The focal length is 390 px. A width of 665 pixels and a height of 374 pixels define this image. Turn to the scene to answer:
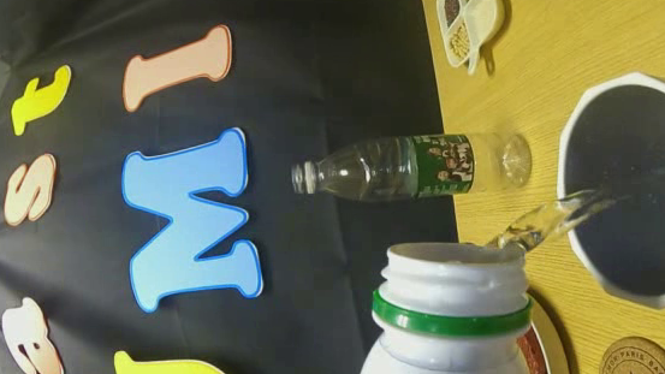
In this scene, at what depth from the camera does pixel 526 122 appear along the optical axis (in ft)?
1.157

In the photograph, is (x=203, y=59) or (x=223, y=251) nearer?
(x=223, y=251)

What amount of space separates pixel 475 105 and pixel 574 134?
1.228ft

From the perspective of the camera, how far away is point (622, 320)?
20.3 cm

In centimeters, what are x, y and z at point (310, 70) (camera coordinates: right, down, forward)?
(-5.2, -25.6, 72.8)

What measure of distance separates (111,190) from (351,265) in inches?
20.91

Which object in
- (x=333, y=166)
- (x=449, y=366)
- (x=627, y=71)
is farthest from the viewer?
(x=333, y=166)

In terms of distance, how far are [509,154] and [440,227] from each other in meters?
0.320

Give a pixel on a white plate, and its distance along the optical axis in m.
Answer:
[556,362], 0.252 m

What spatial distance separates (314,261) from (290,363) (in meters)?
0.208

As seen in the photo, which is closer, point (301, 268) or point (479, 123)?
point (479, 123)

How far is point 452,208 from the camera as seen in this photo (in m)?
0.643

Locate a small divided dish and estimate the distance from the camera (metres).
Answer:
[468,9], 0.422 metres

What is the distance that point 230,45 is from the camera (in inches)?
30.00

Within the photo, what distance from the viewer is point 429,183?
33.6 centimetres

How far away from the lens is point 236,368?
0.624 metres

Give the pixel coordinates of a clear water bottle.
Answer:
(411,167)

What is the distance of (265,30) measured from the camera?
0.760 meters

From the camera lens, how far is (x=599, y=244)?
11.5 cm

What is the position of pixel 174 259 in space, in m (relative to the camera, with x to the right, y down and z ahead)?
(-0.296, 0.131, 0.681)
